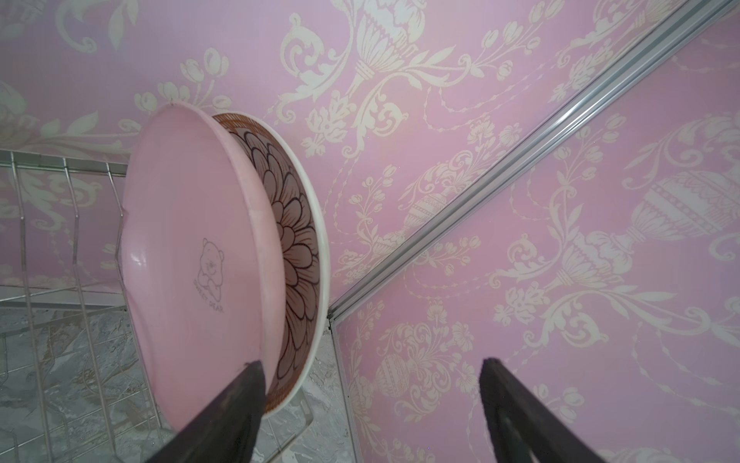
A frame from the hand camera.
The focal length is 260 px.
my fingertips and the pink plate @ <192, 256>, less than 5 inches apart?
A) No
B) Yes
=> A
